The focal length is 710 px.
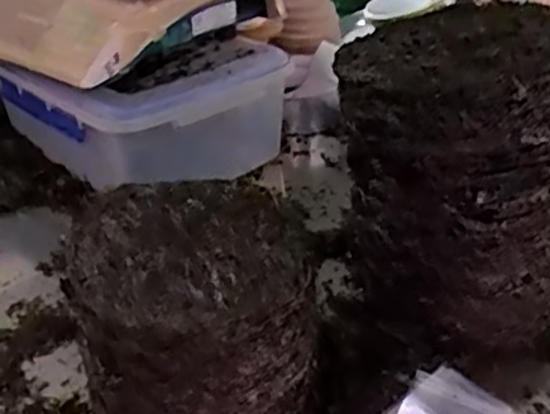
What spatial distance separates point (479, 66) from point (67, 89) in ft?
1.580

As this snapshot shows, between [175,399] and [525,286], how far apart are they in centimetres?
31.1

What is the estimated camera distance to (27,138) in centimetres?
99.7

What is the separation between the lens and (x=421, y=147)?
0.548 meters

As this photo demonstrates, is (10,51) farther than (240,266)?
Yes

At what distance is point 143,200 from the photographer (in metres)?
0.618

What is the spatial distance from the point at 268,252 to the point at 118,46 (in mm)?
351

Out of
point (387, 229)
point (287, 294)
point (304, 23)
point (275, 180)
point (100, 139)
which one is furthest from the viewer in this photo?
point (304, 23)

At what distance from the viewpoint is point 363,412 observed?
1.909 ft

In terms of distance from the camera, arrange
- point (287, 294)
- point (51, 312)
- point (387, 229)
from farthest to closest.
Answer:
point (51, 312)
point (387, 229)
point (287, 294)

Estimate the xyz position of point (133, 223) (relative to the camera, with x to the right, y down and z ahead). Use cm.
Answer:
(-11.9, 1.4, 59.0)

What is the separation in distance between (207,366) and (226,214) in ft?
0.475

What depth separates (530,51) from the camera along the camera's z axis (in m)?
0.548

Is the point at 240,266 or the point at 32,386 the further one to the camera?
the point at 32,386

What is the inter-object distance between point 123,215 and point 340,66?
0.223m

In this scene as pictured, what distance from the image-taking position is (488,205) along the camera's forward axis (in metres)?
0.562

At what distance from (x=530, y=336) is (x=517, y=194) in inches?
6.63

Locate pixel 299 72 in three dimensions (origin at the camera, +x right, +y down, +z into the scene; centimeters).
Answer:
(4.0, -22.4, 118.5)

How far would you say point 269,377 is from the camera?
548 millimetres

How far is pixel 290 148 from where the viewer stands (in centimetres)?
105.5

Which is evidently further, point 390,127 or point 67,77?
point 67,77

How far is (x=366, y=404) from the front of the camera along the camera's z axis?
0.586 metres

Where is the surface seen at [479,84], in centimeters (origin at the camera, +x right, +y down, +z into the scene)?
(15.0, -9.0, 52.1)
